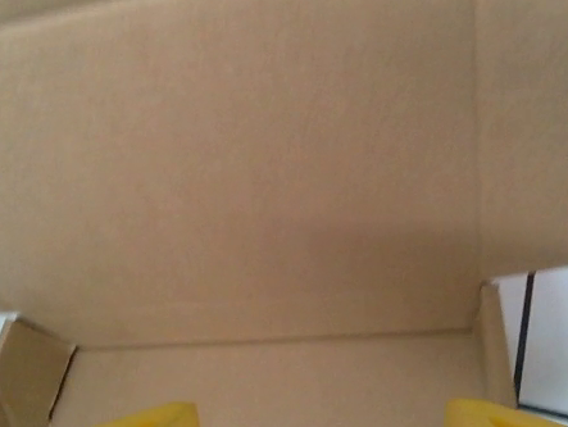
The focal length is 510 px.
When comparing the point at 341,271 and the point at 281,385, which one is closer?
the point at 341,271

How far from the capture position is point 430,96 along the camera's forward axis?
0.522ft

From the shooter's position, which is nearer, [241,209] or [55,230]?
[241,209]

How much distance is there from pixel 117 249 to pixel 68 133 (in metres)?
0.07

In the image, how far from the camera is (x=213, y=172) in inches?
7.71

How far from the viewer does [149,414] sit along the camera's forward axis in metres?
0.08

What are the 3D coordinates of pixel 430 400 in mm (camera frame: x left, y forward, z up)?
(-77, 258, -99)

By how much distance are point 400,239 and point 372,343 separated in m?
0.10

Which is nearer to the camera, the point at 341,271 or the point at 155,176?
the point at 155,176

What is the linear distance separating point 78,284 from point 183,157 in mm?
123

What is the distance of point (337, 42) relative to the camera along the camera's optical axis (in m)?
0.15

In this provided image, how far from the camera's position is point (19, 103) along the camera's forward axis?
17.9cm

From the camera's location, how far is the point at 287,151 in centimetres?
18.3

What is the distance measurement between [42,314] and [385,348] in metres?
0.20

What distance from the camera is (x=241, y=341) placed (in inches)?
12.28

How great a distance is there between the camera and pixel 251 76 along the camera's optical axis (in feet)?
0.53

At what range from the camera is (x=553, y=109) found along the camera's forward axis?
0.509 feet

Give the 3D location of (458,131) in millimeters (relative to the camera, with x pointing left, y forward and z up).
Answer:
(-58, 167, 27)

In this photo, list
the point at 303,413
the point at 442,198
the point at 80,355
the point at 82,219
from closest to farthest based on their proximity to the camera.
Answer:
the point at 442,198
the point at 82,219
the point at 303,413
the point at 80,355

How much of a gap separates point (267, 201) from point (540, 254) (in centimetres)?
11.8

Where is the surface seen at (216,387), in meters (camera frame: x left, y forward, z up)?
(0.041, 0.301, -0.105)

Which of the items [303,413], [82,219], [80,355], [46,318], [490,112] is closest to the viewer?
[490,112]

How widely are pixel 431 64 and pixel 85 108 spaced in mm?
116
